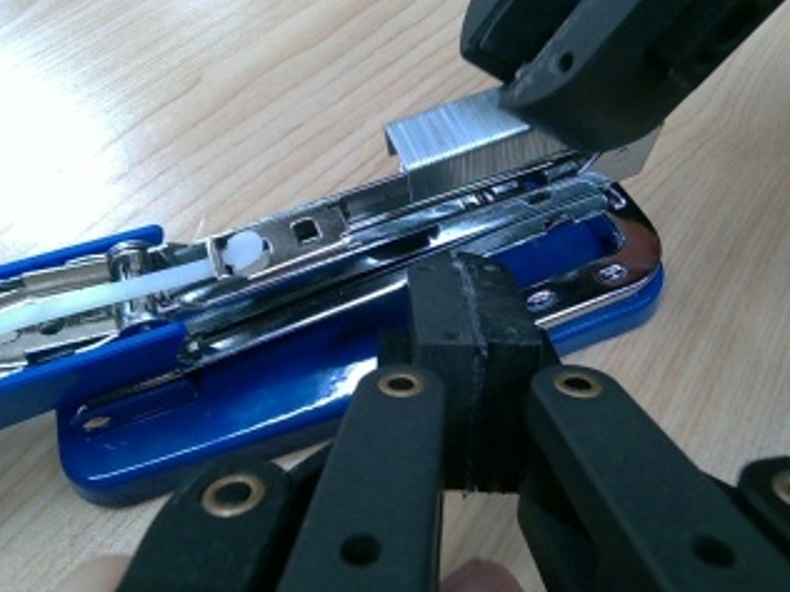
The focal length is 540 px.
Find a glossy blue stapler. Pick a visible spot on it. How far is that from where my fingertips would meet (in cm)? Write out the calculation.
Where the fingertips would meet: pixel (448, 302), depth: about 11.2 cm
Glossy blue stapler: pixel (191, 348), depth: about 9.8 cm
Ahead = object depth - fingertip depth = 9.8 - 11.2 = -1.4 cm
Right of the fingertips: about -4.8 cm
Down from the fingertips: about 0.8 cm
Straight-line distance = sqrt(ahead^2 + right^2 + down^2) = sqrt((-1.4)^2 + (-4.8)^2 + 0.8^2) = 5.1 cm
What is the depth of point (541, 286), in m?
0.114
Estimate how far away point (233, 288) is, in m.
0.096
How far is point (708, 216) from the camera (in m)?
0.146
